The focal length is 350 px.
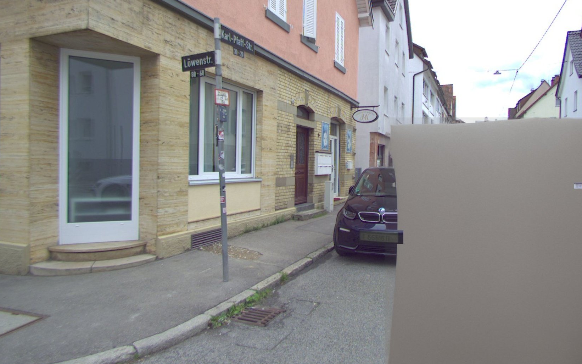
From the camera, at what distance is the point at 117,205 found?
5808 mm

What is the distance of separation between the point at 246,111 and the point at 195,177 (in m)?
2.33

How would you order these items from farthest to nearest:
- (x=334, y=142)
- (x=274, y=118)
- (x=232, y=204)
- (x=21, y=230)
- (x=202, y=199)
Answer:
(x=334, y=142)
(x=274, y=118)
(x=232, y=204)
(x=202, y=199)
(x=21, y=230)

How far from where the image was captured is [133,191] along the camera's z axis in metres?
5.73

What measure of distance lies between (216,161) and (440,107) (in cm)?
3932

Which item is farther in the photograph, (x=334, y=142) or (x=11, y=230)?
(x=334, y=142)

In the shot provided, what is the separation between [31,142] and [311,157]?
7.16 metres

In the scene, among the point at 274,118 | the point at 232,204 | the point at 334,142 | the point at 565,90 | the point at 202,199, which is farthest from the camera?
the point at 565,90

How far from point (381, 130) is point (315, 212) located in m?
8.71

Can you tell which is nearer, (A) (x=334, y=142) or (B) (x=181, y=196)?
(B) (x=181, y=196)

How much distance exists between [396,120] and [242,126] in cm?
1461

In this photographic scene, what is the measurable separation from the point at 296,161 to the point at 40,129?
6.43m

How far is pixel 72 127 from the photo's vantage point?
5.54 m

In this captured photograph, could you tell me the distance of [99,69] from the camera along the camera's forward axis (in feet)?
18.3

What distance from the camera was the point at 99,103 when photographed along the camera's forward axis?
220 inches

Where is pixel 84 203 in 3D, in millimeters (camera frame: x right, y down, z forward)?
(-3253, 325, 5696)

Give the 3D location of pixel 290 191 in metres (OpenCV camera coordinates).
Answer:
(-0.01, 0.25, 9.49)

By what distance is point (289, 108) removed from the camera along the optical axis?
30.3 feet

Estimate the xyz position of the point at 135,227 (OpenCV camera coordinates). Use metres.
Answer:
(-2.52, 0.71, 5.86)

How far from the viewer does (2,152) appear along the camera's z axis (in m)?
5.29

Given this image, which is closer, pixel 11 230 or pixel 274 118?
pixel 11 230

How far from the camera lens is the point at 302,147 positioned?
34.3 ft

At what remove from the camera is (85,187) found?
5606mm
